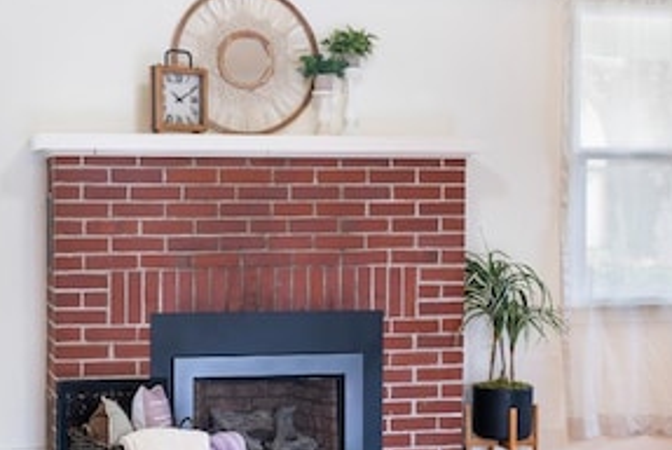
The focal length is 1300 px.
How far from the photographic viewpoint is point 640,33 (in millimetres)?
5726

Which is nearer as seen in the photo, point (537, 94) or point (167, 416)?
point (167, 416)

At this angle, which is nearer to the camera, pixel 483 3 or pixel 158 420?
pixel 158 420

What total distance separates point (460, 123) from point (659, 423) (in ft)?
5.15

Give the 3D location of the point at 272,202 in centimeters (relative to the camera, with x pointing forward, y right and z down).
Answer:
(504, -25, -9)

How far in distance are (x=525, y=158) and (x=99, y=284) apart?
195 cm

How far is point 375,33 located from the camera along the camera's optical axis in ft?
17.8

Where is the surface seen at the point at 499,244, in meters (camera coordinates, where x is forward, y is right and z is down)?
(5.61, 0.69, 0.08)

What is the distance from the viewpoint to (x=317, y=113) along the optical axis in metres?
5.25

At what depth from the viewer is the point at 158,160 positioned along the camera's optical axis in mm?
4895

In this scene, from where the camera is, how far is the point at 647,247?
5749 mm

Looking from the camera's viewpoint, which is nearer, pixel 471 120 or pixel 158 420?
pixel 158 420

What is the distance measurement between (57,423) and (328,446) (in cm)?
106

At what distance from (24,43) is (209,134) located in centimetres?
82

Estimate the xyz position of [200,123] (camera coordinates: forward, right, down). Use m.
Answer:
(5.05, -0.53, -0.40)

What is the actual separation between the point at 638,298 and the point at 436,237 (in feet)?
3.42

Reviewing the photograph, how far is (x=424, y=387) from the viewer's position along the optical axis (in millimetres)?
5247

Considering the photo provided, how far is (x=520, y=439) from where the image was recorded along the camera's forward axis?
5.26m

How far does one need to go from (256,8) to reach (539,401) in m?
2.07

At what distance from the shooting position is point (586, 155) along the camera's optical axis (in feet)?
18.6

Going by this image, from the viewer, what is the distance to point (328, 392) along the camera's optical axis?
514cm
